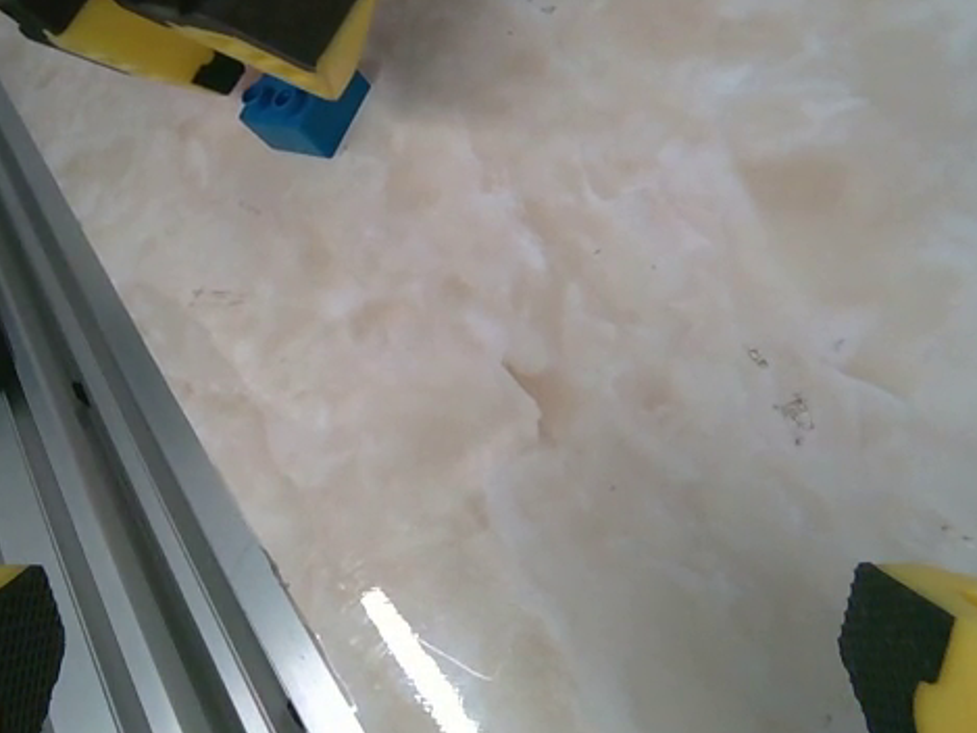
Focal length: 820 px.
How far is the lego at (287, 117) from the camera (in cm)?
27.6
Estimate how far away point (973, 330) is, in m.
0.166
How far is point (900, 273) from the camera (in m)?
0.178
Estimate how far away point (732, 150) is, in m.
0.210
